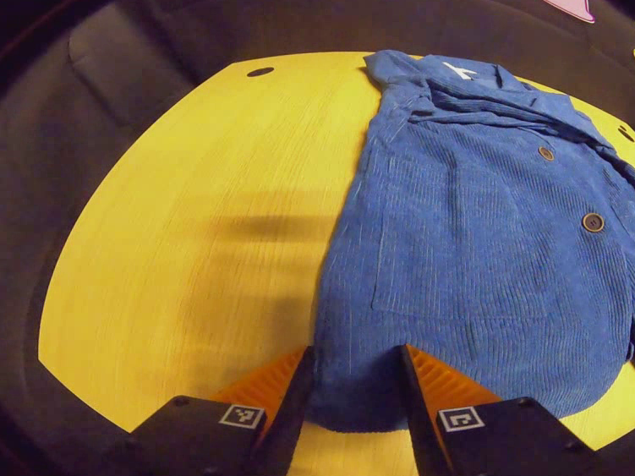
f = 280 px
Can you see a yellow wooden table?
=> yes
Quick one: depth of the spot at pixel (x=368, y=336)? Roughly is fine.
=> 15 centimeters or so.
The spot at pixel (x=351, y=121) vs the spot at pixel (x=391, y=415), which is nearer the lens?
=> The spot at pixel (x=391, y=415) is closest.
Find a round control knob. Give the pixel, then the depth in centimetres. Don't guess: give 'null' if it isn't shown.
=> null
